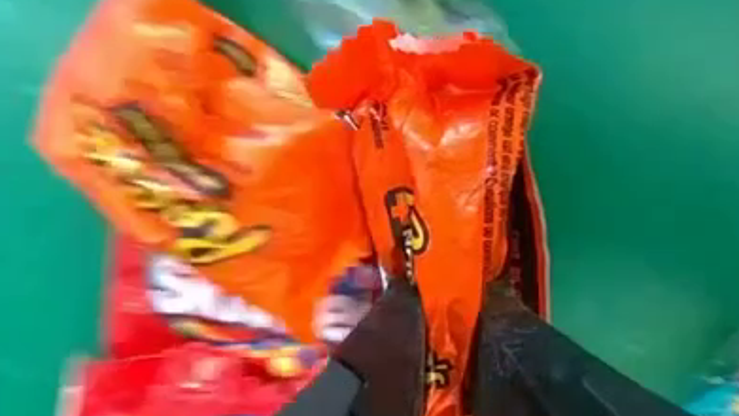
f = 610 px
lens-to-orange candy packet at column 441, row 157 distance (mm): 86
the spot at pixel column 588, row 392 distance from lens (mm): 65
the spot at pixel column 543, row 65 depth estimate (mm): 120
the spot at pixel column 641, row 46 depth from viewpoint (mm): 115
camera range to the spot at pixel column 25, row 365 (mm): 168
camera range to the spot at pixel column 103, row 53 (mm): 121
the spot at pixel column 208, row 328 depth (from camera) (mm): 138
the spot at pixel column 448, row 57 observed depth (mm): 84
